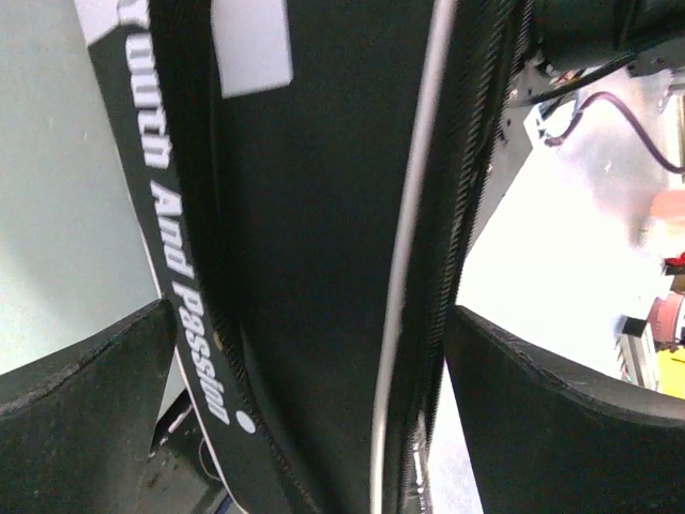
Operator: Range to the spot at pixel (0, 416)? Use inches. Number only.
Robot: 2.5
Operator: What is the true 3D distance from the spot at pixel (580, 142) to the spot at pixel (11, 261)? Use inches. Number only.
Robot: 20.2
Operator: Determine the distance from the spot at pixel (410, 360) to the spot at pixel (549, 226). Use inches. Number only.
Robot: 16.0
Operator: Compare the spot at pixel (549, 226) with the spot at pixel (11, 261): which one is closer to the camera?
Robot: spot at pixel (11, 261)
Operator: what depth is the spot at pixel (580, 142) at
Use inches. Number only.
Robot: 19.5
